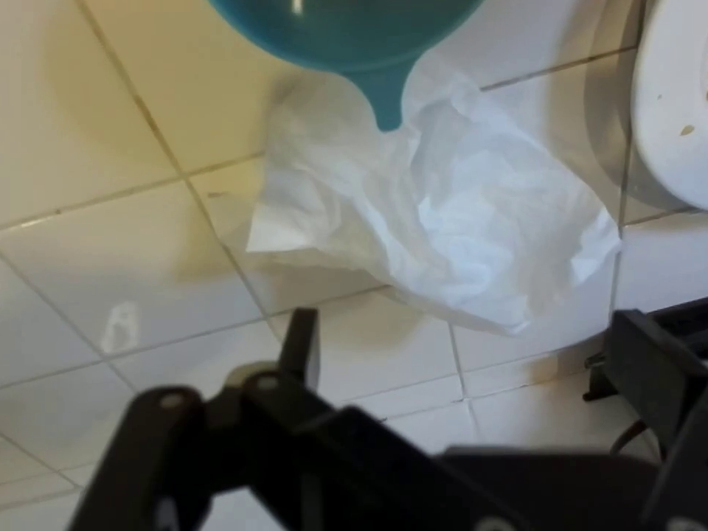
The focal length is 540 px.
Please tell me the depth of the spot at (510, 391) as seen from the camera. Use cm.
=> 43.2 centimeters.
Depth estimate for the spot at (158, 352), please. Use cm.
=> 35.3 centimeters.
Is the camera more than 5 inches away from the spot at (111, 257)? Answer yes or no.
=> Yes.
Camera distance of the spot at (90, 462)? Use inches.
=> 17.1 inches.
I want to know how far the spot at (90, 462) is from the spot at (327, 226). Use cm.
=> 31.9 centimeters.
